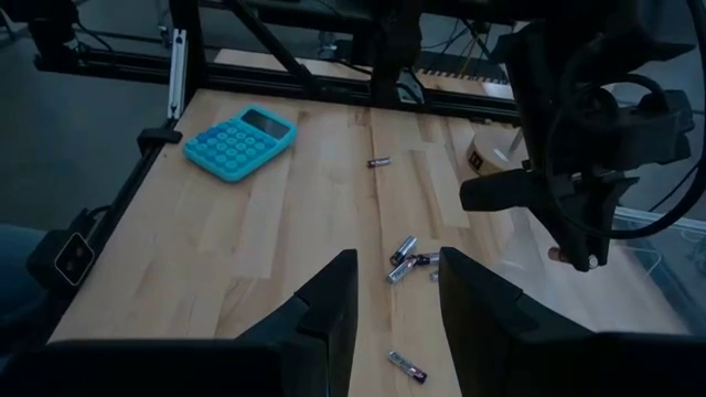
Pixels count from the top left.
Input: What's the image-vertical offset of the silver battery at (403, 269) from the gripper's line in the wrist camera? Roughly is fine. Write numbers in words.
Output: Down one hundred eighty-one millimetres
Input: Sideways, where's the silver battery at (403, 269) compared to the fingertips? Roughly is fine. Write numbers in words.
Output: Right forty-five millimetres
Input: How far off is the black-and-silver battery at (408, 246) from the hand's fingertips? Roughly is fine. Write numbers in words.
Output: Three hundred sixty-seven millimetres
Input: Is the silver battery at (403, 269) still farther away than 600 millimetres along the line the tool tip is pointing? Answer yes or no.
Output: No
